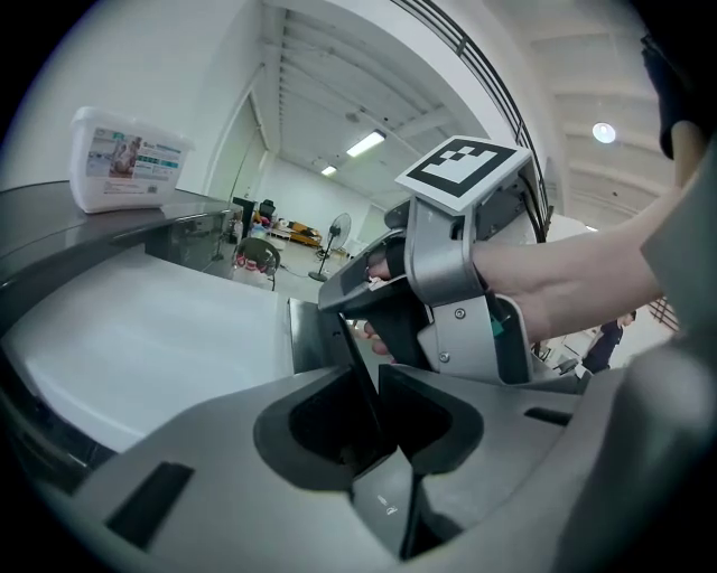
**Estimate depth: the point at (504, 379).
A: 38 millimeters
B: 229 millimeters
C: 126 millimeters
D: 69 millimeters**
D

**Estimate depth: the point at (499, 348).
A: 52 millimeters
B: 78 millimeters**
B

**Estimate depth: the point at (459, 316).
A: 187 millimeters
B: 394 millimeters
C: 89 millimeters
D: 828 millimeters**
C

